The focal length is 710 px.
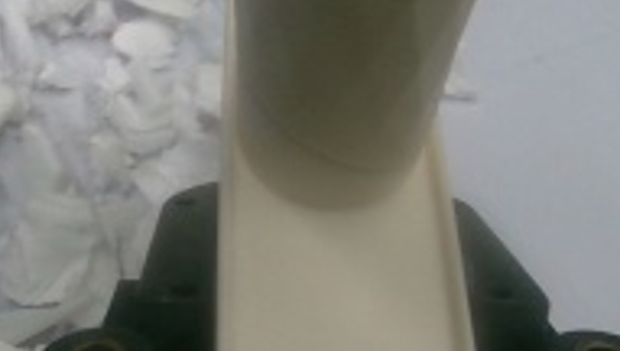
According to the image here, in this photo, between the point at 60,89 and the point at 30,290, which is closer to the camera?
the point at 30,290

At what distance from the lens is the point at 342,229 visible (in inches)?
3.49

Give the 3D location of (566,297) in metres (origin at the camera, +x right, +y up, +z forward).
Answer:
(0.082, -0.040, 0.232)

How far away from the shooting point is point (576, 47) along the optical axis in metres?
0.308

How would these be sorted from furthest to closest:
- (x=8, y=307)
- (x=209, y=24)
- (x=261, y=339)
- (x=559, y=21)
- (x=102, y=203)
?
(x=559, y=21), (x=209, y=24), (x=102, y=203), (x=8, y=307), (x=261, y=339)

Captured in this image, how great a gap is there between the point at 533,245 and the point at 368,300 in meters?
0.171

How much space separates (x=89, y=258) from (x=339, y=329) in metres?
0.110

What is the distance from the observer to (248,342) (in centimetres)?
7.7

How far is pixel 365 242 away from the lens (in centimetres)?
8.8

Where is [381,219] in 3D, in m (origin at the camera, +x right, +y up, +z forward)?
(0.009, -0.006, 0.090)

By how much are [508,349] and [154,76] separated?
6.40 inches

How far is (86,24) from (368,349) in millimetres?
172

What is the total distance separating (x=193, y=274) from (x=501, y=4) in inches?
9.94

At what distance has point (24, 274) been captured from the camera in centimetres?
16.8

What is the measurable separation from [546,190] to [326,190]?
0.599 feet

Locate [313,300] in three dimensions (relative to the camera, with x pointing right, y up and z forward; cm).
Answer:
(0.0, -1.4, 8.1)

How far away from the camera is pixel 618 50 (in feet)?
1.040

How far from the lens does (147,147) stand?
0.666 ft

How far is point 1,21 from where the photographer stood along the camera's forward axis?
20.6cm

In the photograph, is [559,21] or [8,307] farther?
[559,21]

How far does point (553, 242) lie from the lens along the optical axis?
0.795ft

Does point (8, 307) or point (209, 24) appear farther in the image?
point (209, 24)

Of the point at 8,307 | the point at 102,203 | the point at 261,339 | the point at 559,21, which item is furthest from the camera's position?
the point at 559,21
